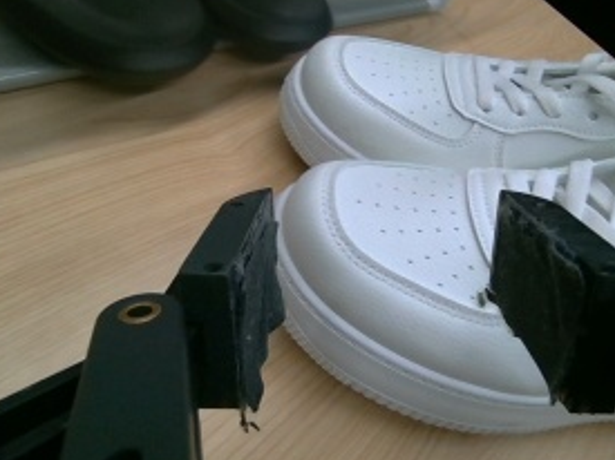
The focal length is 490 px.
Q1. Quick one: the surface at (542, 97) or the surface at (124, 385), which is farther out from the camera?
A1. the surface at (542, 97)

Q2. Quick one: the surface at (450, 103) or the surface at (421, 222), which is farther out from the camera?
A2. the surface at (450, 103)

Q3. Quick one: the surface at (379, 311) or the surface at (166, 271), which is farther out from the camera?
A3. the surface at (166, 271)

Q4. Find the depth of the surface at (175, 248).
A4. 0.219 m

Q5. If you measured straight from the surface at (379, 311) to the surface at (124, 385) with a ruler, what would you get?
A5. 0.122 m

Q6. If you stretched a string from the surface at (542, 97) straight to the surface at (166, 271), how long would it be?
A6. 0.196 m

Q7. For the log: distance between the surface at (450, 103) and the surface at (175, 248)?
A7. 0.148 m

